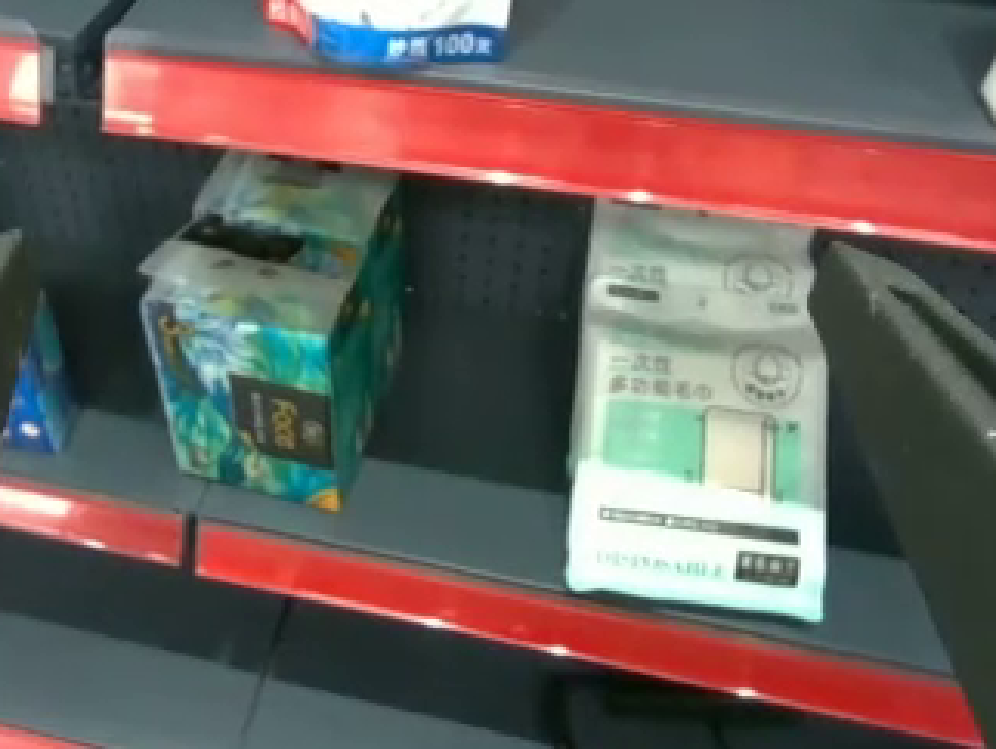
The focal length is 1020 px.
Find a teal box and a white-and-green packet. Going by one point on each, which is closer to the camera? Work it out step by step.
Teal box: pixel (267, 335), depth ≈ 63.0 cm
White-and-green packet: pixel (697, 416), depth ≈ 69.8 cm
Depths: 63.0 < 69.8
Closer: teal box
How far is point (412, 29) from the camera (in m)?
0.453
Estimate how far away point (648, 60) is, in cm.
46.8
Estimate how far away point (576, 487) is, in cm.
69.2
